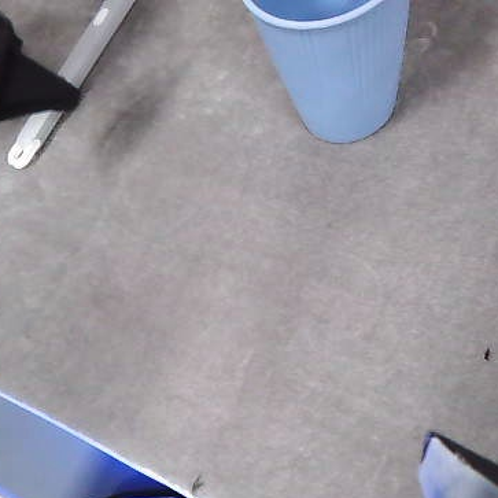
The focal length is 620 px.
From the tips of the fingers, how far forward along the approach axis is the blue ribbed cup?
194 mm.

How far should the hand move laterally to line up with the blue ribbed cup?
Looks like 57 mm right.

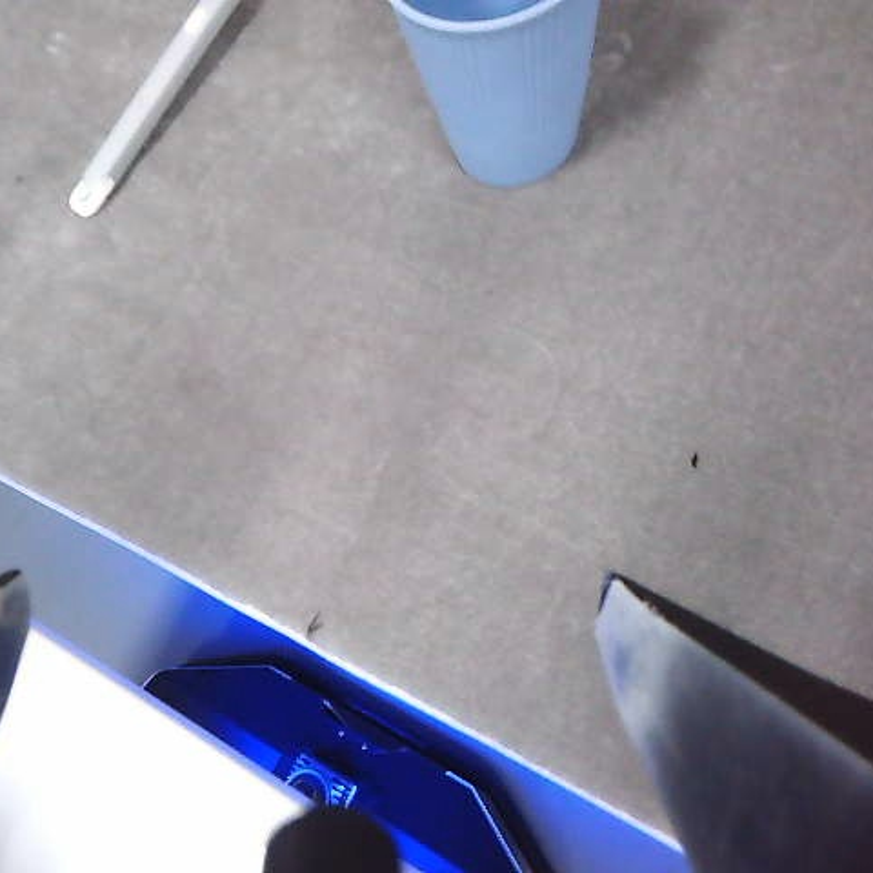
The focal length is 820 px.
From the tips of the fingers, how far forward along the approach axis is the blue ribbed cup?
207 mm.

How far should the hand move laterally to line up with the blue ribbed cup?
Looks like 67 mm right.

